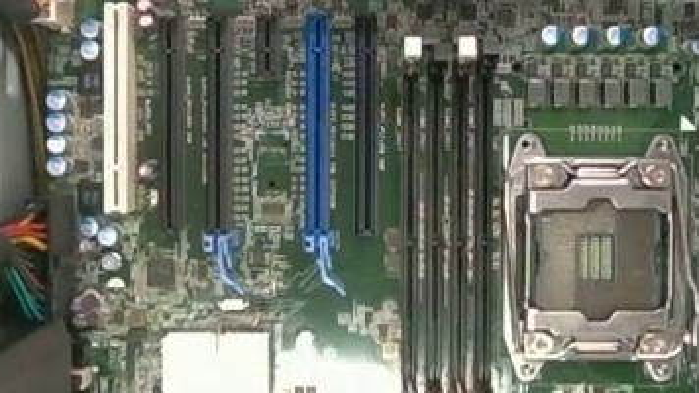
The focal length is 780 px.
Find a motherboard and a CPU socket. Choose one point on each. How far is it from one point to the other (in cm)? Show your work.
Motherboard: at (444, 166), depth ≈ 32.3 cm
CPU socket: at (595, 234), depth ≈ 32.1 cm
Offset in the image plane ≈ 6.9 cm
Depth offset = 32.3 - 32.1 = 0.2 cm
Total distance = √(offset in the image plane² + depth offset²) = √(6.9² + 0.2²) = 6.9 cm
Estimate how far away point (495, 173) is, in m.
0.323
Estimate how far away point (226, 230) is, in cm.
32.4
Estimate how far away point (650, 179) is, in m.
0.318
